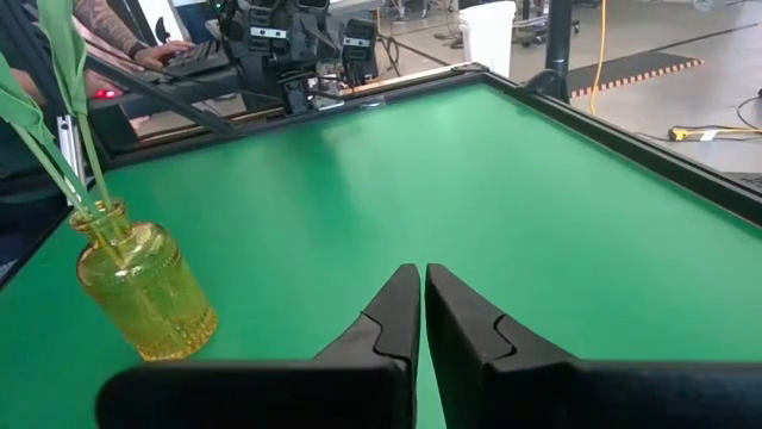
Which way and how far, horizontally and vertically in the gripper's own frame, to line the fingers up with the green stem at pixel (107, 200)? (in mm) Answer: left: 198 mm; down: 24 mm
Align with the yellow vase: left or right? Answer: left
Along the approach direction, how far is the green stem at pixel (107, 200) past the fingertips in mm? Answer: 146 mm
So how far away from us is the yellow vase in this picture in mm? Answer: 256 mm
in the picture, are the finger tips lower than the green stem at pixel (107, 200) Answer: yes
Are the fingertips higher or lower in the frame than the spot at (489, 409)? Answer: higher
